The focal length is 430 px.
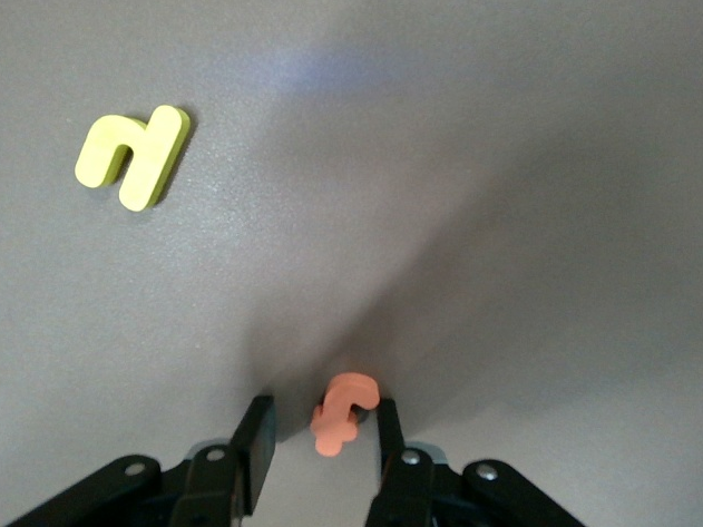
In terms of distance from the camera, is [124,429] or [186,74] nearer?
[186,74]

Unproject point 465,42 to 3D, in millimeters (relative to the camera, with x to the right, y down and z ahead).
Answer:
(33, -64, 125)

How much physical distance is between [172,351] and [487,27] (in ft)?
0.48

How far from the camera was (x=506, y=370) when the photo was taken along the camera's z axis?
0.15 metres

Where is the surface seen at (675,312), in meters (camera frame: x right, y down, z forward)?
(0.108, 0.016, 0.142)

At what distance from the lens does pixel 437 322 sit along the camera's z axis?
0.15 meters

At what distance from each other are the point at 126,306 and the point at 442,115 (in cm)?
12.2

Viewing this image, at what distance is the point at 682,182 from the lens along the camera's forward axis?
0.434 feet

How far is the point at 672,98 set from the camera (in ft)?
0.42

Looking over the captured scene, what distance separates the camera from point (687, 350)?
14.5 centimetres

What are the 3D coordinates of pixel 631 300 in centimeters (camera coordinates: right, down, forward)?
(9.3, 1.2, 14.2)

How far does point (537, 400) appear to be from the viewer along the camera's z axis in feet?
0.50

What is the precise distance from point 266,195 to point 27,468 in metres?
0.14

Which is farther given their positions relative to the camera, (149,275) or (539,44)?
(149,275)

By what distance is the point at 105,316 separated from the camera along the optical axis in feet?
0.49

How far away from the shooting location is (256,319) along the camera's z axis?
148 mm

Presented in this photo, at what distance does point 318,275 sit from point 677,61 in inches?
4.92

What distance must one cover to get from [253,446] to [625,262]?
13.1 centimetres

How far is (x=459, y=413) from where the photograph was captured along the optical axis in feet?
0.50

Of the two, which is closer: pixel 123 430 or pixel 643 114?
pixel 643 114

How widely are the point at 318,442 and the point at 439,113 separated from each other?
0.12 meters
